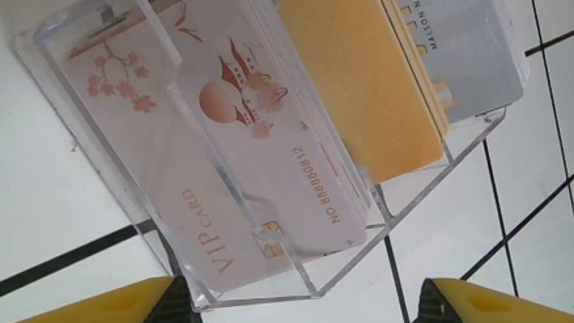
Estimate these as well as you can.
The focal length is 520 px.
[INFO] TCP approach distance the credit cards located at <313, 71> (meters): 0.074
